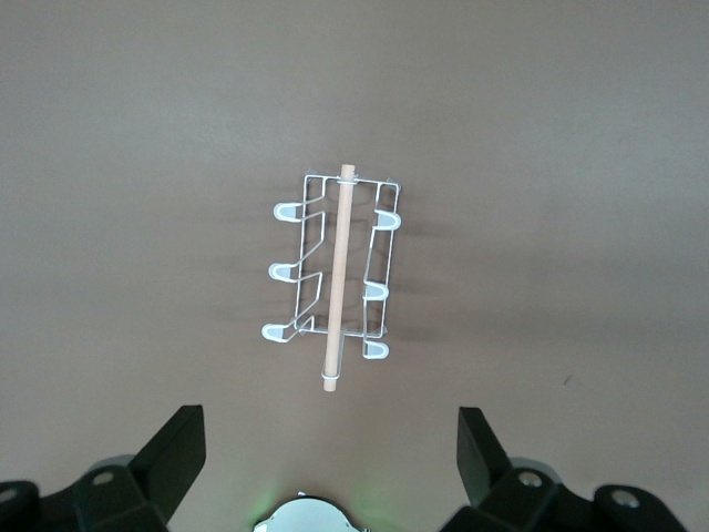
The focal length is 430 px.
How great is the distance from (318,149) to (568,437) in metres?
0.592

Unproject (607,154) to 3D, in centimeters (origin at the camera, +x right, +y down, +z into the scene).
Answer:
(34.9, -16.2, 59.5)

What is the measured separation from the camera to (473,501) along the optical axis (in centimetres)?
13.0

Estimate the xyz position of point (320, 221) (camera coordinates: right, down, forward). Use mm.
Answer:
(-53, -71, 618)

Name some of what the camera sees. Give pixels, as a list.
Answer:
- cup holder (334, 278)

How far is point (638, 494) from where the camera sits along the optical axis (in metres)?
0.097

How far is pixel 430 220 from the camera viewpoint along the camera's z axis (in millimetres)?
617

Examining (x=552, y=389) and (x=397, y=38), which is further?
(x=552, y=389)

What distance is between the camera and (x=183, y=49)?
57.9 centimetres

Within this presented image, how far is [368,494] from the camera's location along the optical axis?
709mm

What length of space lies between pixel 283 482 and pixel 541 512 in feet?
2.306

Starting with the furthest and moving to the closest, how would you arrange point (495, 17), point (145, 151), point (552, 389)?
point (552, 389) → point (145, 151) → point (495, 17)

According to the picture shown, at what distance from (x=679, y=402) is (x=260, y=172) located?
731 mm

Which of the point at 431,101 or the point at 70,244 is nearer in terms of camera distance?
the point at 431,101

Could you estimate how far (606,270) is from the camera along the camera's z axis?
2.057 ft

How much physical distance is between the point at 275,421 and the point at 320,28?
0.584 meters

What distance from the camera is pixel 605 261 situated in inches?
24.57

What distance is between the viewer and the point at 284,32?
0.573 m
